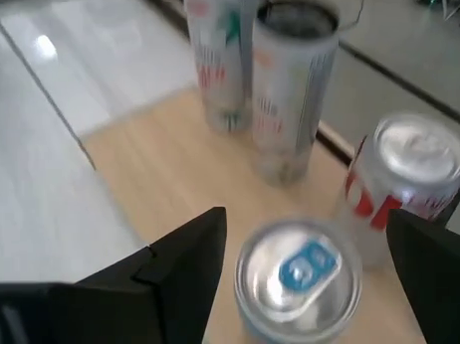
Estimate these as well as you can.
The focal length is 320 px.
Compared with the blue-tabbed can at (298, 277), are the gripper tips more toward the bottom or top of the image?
Top.
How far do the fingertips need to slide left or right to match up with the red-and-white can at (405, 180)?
62 mm to the right.
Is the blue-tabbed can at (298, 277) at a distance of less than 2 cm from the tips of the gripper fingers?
No.
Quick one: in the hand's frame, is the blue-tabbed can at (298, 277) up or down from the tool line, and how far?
34 mm down.
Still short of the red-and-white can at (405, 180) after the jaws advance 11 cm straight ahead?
No.
